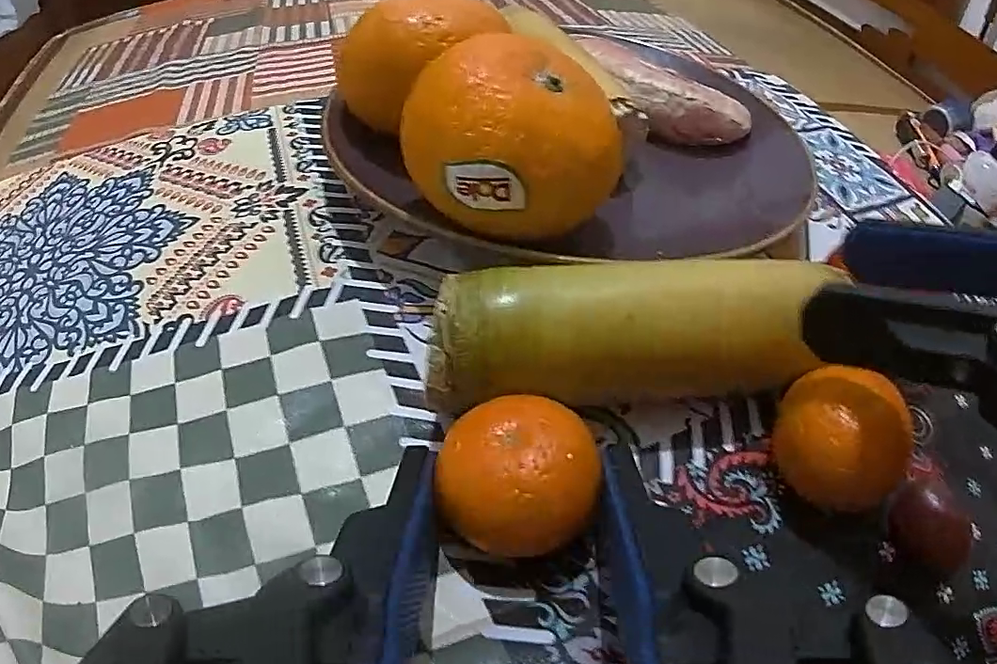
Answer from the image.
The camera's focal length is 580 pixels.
Sliding the patterned cloth located at x=145, y=360 straight sideways out of the frame, which way is the longer trip, right or left?
1. left
2. right
2

Moving sideways, through which edge could the patterned cloth located at x=145, y=360 leave the frame only after the longer trip: right or left?
1. right
2. left
1

